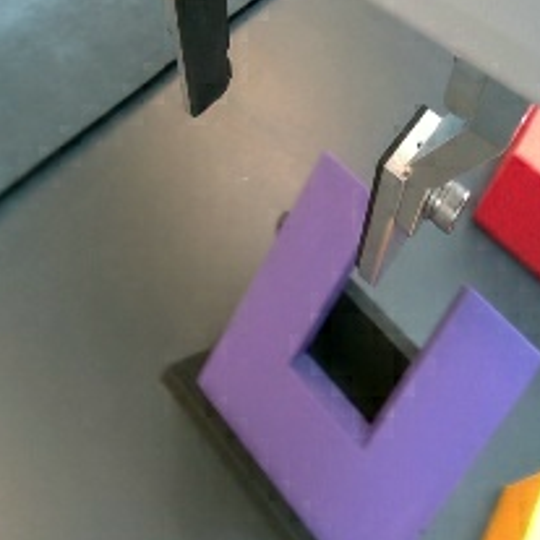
**Question:** what is distance between the spot at pixel [512, 528] and the spot at pixel [496, 515]
(1) 33 mm (2) 20 mm
**Answer:** (2)

**Question:** Depth estimate for the spot at pixel [56, 272], please.
(1) 239 mm (2) 374 mm
**Answer:** (1)

**Question:** Find the depth of the spot at pixel [50, 223].
(1) 251 mm (2) 165 mm
**Answer:** (1)

**Question:** Report the depth value at the spot at pixel [512, 528].
(1) 111 mm (2) 327 mm (3) 191 mm (4) 561 mm
**Answer:** (3)

**Question:** What is the true 3D distance from the spot at pixel [463, 413] to the spot at pixel [502, 236]?
(1) 43 mm (2) 156 mm (3) 102 mm (4) 66 mm
**Answer:** (2)

